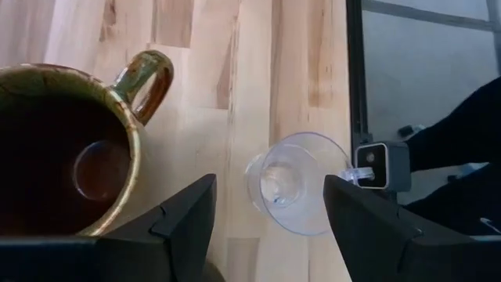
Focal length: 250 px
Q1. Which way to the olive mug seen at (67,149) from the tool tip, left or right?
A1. Left.

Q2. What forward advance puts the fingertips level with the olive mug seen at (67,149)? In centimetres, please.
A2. 9.5 centimetres.

